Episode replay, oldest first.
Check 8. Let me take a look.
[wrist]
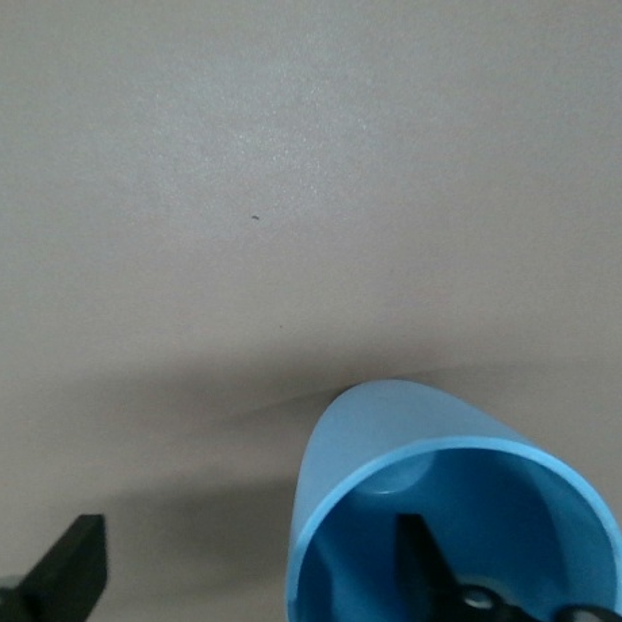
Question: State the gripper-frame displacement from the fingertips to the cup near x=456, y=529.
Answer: 2.8 in right; 0.3 in down; 0.6 in forward.

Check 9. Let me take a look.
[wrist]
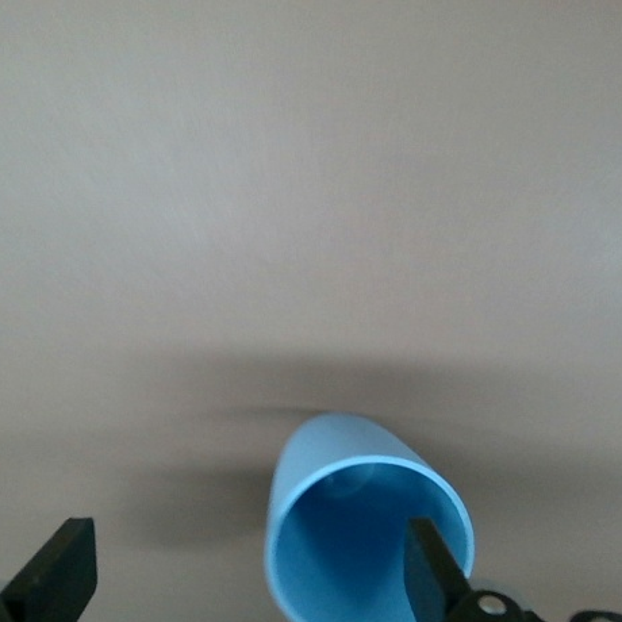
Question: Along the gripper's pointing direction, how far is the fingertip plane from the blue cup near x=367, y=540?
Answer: 3.6 in.

